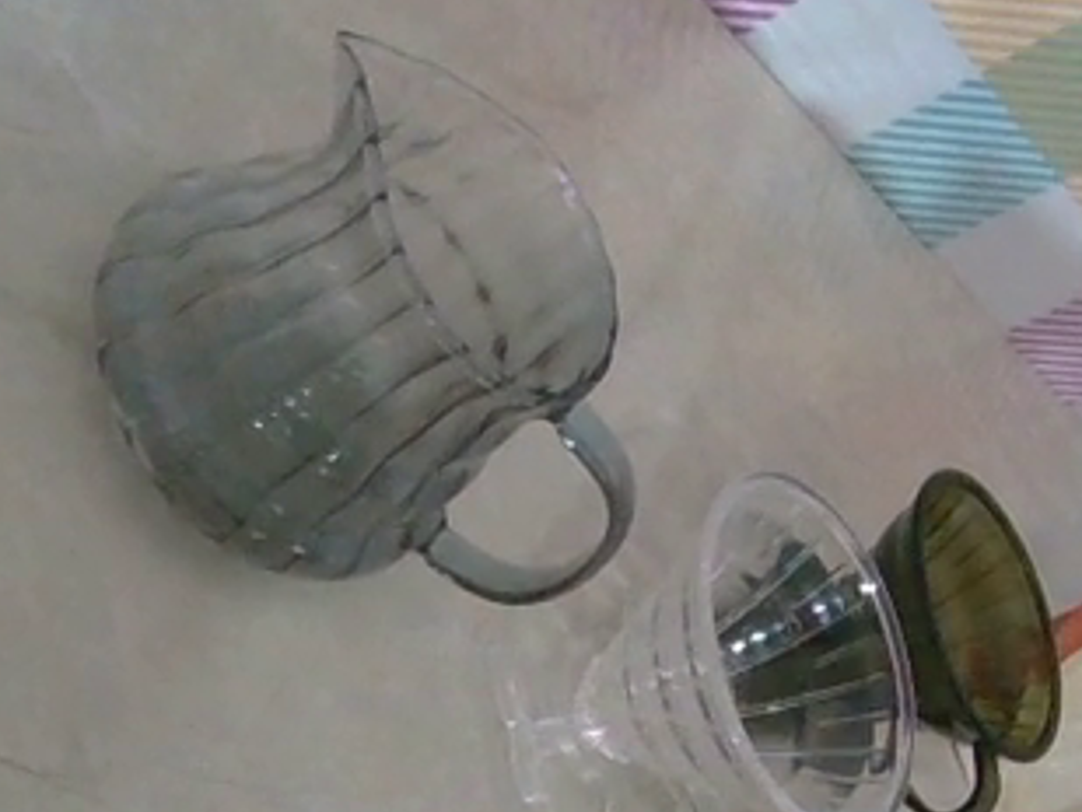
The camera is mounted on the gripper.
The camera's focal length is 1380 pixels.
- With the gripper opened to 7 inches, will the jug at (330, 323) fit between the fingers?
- yep
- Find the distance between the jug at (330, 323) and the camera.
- 0.292 meters
